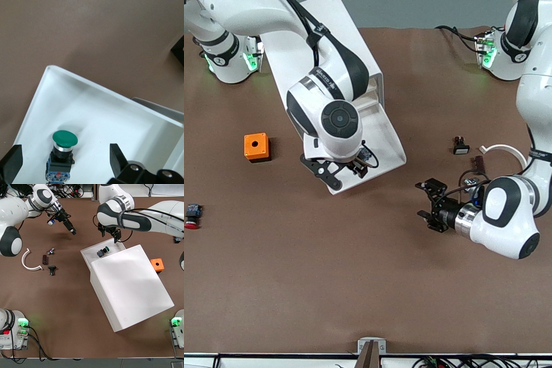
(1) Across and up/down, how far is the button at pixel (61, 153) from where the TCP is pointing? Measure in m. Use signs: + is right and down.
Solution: [-0.010, +0.033]
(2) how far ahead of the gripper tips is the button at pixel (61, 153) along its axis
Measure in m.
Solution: 0.046
